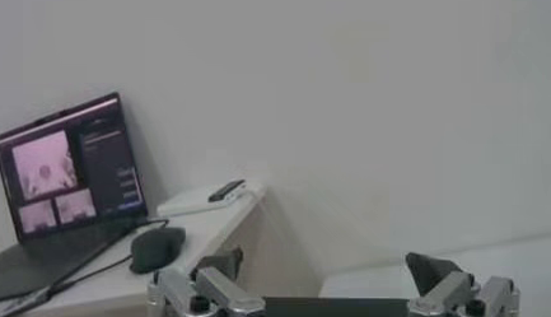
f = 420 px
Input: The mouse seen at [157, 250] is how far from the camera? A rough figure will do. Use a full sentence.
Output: The z-distance from the camera to the mouse seen at [157, 250] is 56 cm.
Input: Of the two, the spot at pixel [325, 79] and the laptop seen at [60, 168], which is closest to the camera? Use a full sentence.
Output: Between the spot at pixel [325, 79] and the laptop seen at [60, 168], the lens is nearest to the spot at pixel [325, 79].
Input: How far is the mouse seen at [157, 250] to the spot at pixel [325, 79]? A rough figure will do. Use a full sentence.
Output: The mouse seen at [157, 250] and the spot at pixel [325, 79] sit about 39 cm from each other.
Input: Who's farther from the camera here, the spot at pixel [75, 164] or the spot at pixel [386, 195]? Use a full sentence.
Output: Given the spot at pixel [75, 164] and the spot at pixel [386, 195], the farther one from the lens is the spot at pixel [75, 164].
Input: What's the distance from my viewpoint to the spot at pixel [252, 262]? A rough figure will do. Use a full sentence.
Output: From the viewpoint of this photo, the spot at pixel [252, 262] is 86 cm away.
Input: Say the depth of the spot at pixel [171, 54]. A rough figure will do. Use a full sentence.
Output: The estimated depth of the spot at pixel [171, 54] from the camera is 81 cm.
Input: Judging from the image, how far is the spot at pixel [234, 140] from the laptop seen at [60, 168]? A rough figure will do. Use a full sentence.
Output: In the real scene, the spot at pixel [234, 140] and the laptop seen at [60, 168] are separated by 40 cm, point to point.
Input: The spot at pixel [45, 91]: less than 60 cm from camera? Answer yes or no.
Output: no
